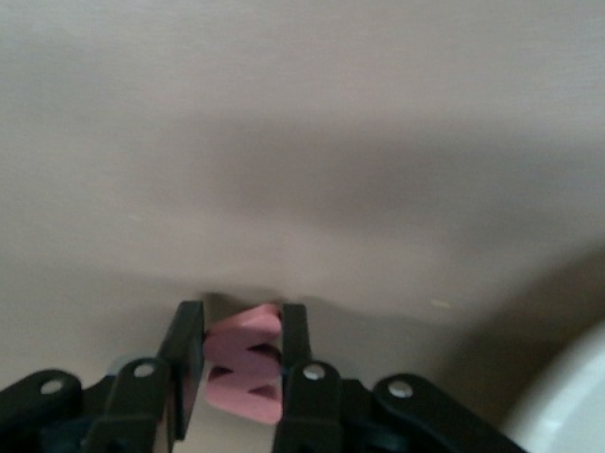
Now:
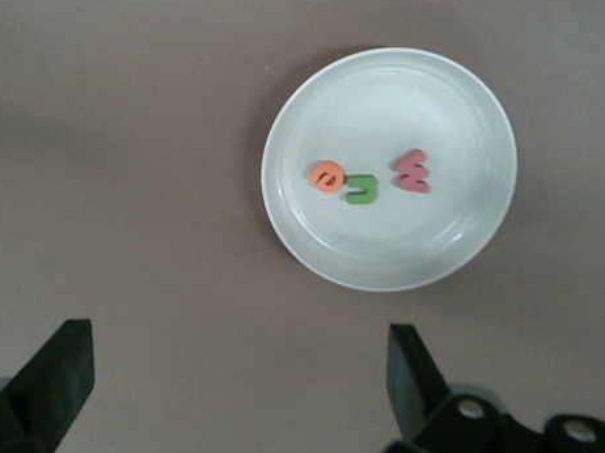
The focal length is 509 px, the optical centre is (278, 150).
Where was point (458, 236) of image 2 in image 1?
out of view
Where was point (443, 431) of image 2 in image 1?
on the gripper
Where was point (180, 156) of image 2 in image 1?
out of view
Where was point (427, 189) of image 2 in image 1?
out of view
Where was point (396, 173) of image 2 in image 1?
out of view
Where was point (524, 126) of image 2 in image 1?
out of view
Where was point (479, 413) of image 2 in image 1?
on the gripper
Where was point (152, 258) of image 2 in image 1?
out of view
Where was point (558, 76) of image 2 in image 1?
out of view
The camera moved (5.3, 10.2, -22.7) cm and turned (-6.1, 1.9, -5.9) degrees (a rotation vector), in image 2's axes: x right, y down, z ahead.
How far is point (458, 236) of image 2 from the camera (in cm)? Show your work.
Match in image 1: out of view, so can't triangulate
Depth: about 41.7 cm
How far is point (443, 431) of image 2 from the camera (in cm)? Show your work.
Match in image 1: it moves with the camera, so can't triangulate
Depth: about 9.8 cm
